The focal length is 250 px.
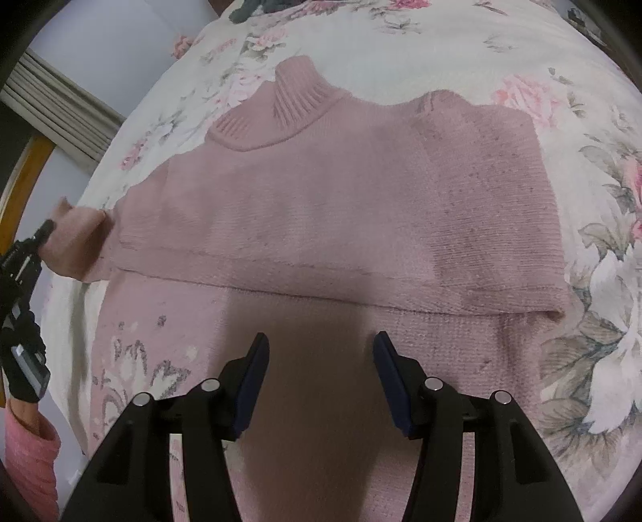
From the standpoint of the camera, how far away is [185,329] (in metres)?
0.181

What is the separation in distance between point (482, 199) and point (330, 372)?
5.35 inches

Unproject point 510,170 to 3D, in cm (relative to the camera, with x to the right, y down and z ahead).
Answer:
(12.4, -6.7, 11.5)

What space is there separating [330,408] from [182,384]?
126 mm

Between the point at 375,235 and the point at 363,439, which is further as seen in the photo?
the point at 375,235

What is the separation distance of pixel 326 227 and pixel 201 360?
0.443 feet

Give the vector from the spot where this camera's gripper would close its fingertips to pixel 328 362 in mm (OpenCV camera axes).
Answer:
(3, 13, 2)

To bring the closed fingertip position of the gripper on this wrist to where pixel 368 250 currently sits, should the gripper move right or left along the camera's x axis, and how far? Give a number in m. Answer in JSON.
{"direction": "right", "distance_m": 0.027}

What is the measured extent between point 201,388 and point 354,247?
0.369 ft

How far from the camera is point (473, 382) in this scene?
9.3 centimetres

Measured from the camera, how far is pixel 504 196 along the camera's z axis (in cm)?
11.4

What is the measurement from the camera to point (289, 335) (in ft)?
0.478

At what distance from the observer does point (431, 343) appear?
111 millimetres

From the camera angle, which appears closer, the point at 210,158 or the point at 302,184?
the point at 302,184

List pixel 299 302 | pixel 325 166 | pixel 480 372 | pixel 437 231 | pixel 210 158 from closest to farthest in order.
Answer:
pixel 480 372 → pixel 437 231 → pixel 299 302 → pixel 325 166 → pixel 210 158

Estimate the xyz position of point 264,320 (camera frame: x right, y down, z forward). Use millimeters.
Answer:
(-37, 31, 156)

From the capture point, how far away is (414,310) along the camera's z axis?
0.396 feet

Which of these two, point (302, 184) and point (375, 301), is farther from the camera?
point (302, 184)

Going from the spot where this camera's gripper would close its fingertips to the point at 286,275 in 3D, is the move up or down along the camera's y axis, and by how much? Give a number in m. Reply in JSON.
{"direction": "up", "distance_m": 0.035}

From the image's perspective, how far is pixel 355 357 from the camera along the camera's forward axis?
0.415 ft

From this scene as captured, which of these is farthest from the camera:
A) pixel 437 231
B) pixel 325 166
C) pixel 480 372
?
pixel 325 166

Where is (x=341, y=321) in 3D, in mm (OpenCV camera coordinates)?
(12, 27, 136)

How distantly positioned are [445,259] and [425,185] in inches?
2.02

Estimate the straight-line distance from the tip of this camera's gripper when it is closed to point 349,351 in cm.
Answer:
1.5

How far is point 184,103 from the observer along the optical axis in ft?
1.248

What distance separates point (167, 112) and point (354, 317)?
0.624m

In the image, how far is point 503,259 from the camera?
105 millimetres
